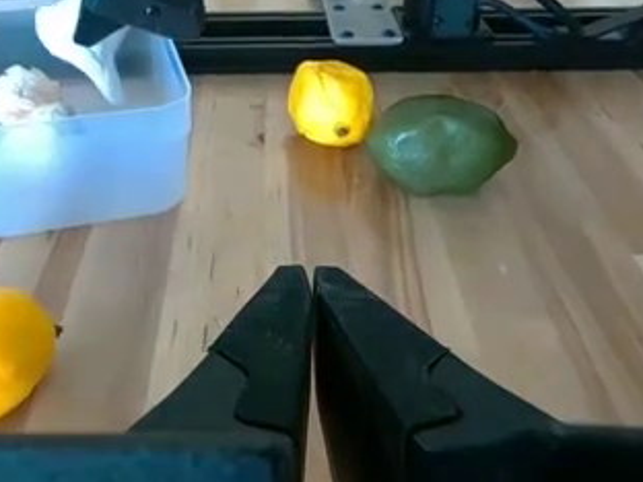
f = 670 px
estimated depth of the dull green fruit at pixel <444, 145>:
13 inches
